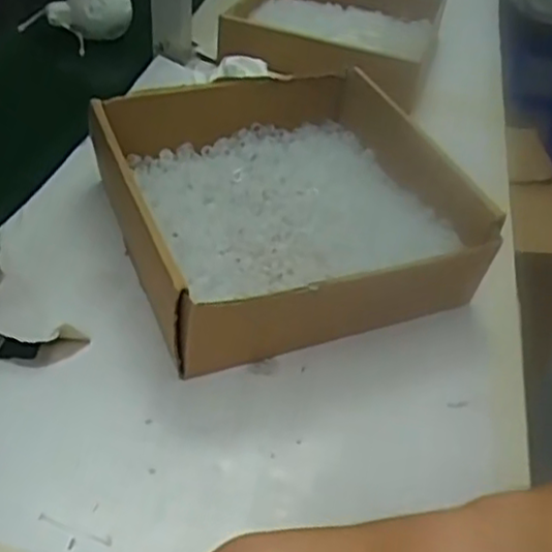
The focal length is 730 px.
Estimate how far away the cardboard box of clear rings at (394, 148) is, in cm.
49.3
